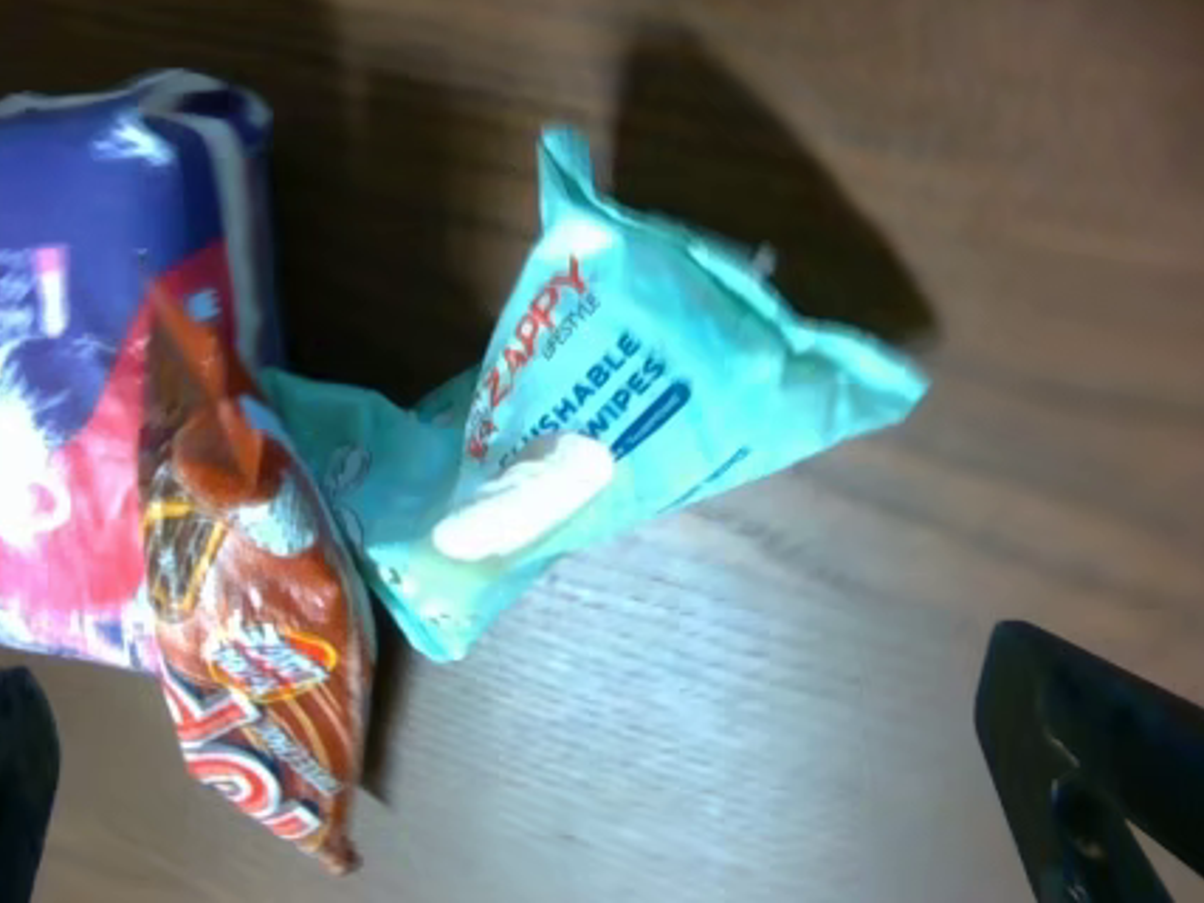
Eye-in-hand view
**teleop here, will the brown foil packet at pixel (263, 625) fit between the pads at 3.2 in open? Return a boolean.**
True

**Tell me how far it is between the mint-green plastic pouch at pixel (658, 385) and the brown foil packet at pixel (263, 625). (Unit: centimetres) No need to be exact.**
9 cm

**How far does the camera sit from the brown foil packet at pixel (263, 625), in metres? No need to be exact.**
0.18 m

